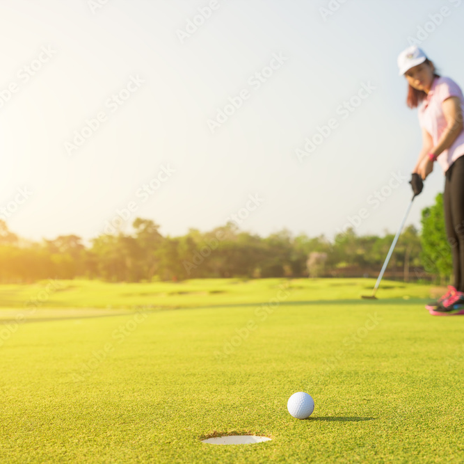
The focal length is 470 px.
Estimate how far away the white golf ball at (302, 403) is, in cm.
216.6
